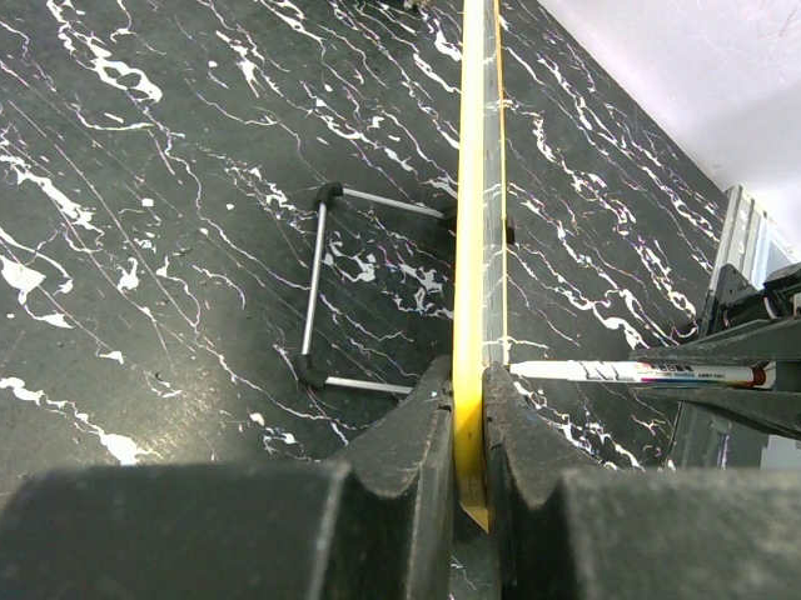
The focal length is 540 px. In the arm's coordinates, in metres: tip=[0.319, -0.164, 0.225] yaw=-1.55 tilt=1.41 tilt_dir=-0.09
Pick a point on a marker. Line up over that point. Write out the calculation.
Marker: pixel (621, 371)
Where the gripper would land: (269, 487)
Offset right in the image ≈ 0.120 m
Offset up in the image ≈ 0.043 m
Image right, in the arm's axes = (cos(yaw), sin(yaw)) = (cos(-1.55), sin(-1.55)) = (0.021, -1.000)
Image up, in the arm's axes = (-sin(yaw), cos(yaw)) = (1.000, 0.021)
Move = offset right * image right + offset up * image up = 0.120 * (0.021, -1.000) + 0.043 * (1.000, 0.021) = (0.046, -0.119) m
New position = tip + move = (0.319, -0.164) + (0.046, -0.119) = (0.365, -0.283) m
Length of the move = sqrt(0.046^2 + (-0.119)^2) = 0.128 m
Lined up before the move (within 0.02 m)? 0.128 >= 0.02, so no
